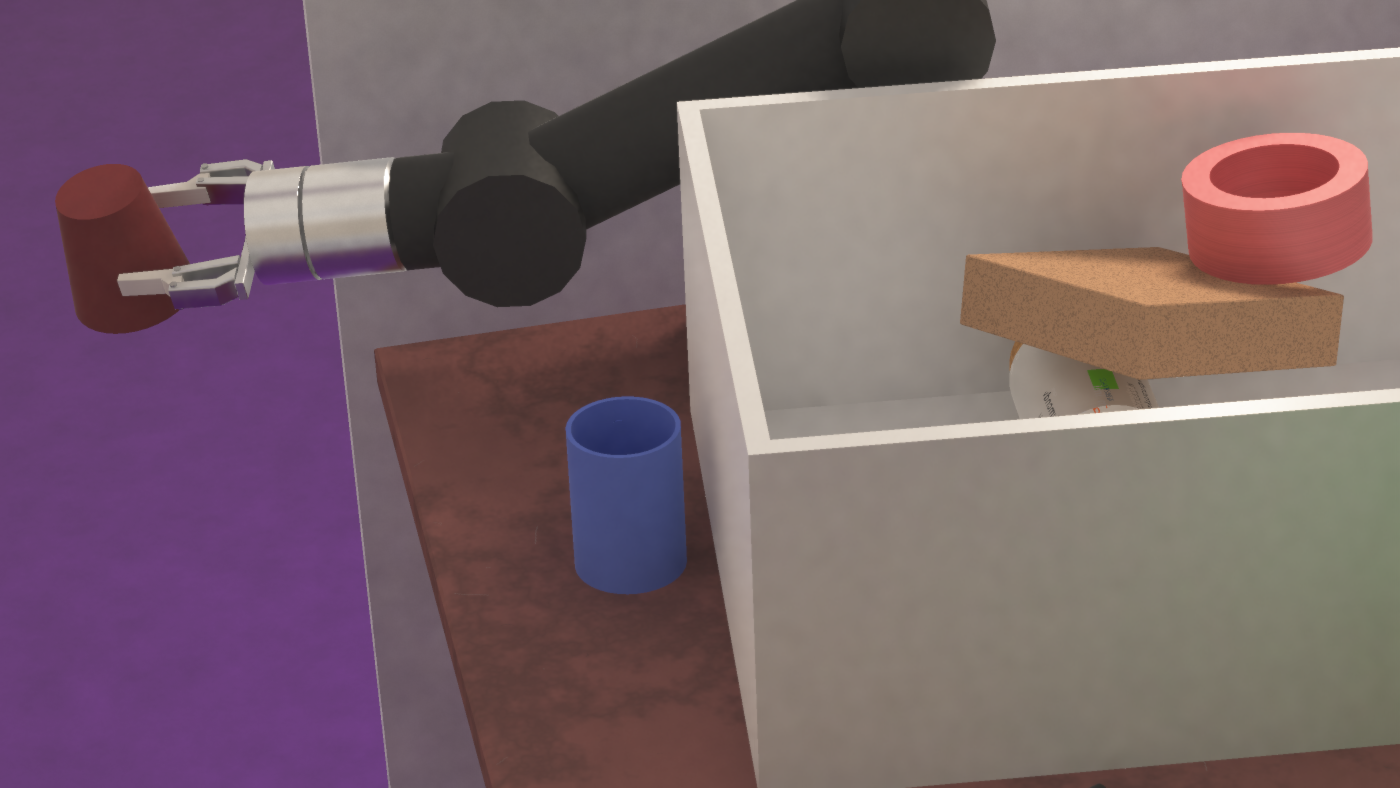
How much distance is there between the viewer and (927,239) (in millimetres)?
2015

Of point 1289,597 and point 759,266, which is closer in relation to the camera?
point 1289,597

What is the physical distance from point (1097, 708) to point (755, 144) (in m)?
0.438

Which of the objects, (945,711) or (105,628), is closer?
(945,711)

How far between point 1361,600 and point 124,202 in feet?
2.701

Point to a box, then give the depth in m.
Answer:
(1149, 313), 1.804 m

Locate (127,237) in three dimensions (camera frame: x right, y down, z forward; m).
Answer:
(-0.363, -0.099, 2.056)

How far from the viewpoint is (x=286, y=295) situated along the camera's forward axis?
13.405 feet

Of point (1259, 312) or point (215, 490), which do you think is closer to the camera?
point (1259, 312)

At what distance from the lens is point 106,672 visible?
341.4 cm

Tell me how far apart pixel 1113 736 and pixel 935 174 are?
41.4 centimetres

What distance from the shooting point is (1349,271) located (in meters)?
2.057

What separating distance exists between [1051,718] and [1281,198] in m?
0.358

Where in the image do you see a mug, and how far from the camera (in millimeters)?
[627, 494], 1870 millimeters

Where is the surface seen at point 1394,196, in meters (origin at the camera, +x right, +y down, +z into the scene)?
(0.435, -0.124, 2.031)

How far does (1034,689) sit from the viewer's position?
5.633 ft

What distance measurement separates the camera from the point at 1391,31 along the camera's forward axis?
7.821ft

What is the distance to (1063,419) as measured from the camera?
164.1 cm

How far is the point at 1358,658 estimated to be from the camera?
172.7 centimetres
